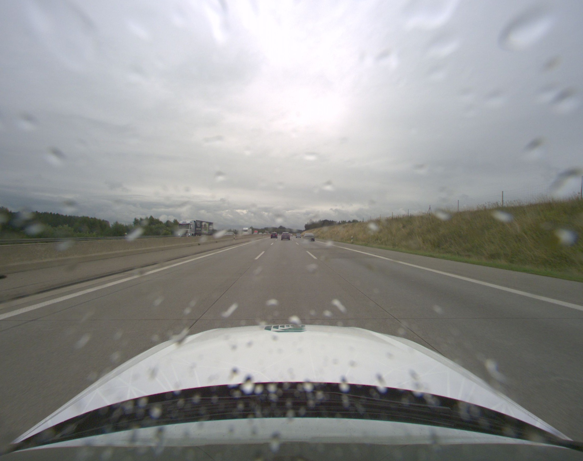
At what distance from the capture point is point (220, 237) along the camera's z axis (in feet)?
111

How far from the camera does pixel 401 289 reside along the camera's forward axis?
670 centimetres

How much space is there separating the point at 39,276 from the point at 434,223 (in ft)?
92.3

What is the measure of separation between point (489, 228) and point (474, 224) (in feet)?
6.11

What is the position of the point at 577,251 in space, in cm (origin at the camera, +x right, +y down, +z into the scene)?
(1239, 92, 1138)

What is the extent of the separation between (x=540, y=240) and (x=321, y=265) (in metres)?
12.1

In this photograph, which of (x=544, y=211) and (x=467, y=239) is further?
(x=467, y=239)

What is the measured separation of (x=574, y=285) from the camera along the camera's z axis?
23.4 feet

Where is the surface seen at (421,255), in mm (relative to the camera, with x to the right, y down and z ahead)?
(8165, 1537, 16165)

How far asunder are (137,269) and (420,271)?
11.6 metres

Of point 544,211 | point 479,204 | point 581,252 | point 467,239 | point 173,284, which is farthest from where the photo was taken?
point 479,204

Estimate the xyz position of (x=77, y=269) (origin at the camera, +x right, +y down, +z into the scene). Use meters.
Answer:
(-8.17, 1.47, 9.17)

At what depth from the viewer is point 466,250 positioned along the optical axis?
1757cm

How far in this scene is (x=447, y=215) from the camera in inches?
984

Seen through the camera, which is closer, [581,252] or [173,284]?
[173,284]

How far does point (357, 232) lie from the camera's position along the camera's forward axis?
4834cm

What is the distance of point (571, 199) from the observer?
15042mm

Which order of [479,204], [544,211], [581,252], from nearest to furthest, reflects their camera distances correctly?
[581,252] < [544,211] < [479,204]

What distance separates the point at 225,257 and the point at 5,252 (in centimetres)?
947

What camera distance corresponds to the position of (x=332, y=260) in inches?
528

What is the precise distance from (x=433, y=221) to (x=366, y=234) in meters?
15.3

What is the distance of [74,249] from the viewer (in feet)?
33.3

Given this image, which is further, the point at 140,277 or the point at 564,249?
the point at 564,249
